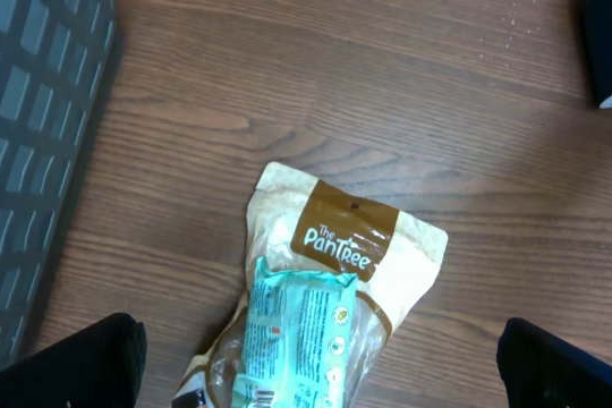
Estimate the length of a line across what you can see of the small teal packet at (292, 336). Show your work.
True size ≈ 7.0 cm
Edge pixels: (246, 331), (348, 344)
Size in pixels = √((348 − 246)² + (344 − 331)²) = 103 px
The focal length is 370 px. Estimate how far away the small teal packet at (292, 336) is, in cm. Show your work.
Depth = focal length × true size ÷ size in pixels = 370 × 7.0 ÷ 103 = 25.1 cm
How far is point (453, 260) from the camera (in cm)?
31.4
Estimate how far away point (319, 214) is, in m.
0.28
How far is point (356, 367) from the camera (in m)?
0.27
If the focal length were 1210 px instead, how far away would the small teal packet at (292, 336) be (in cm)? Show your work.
Depth = focal length × true size ÷ size in pixels = 1210 × 7.0 ÷ 103 = 82.2 cm
